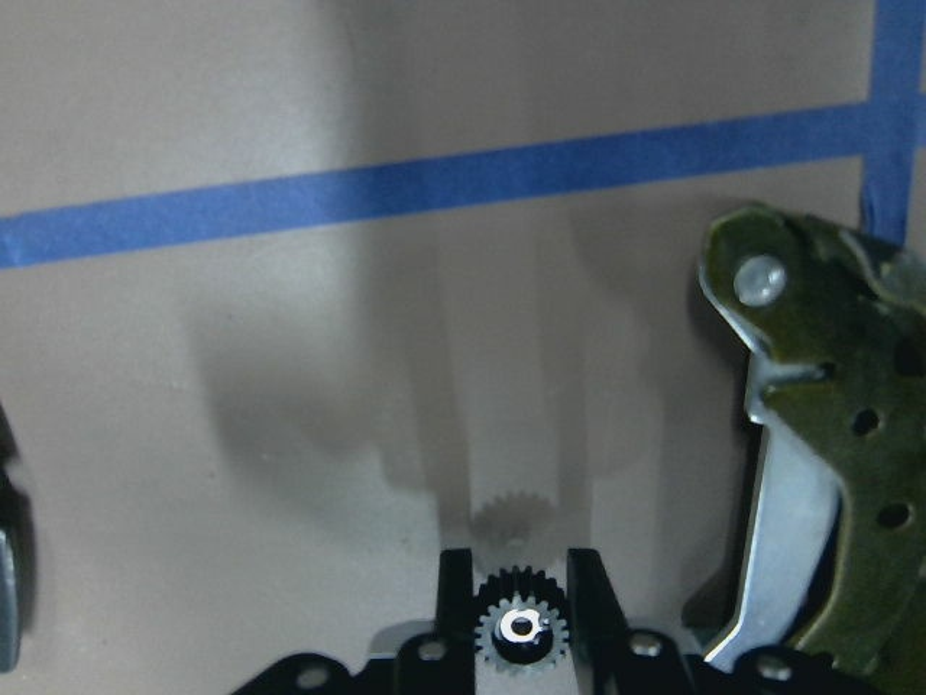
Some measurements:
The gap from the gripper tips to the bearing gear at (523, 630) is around 1.3 centimetres.
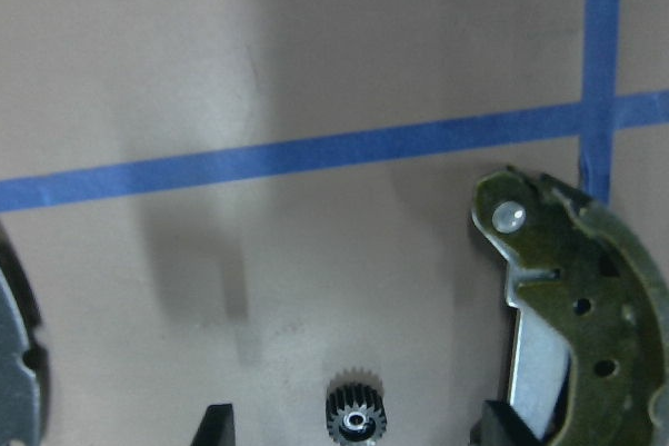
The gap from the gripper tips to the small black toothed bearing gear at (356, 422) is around 2.7 centimetres.
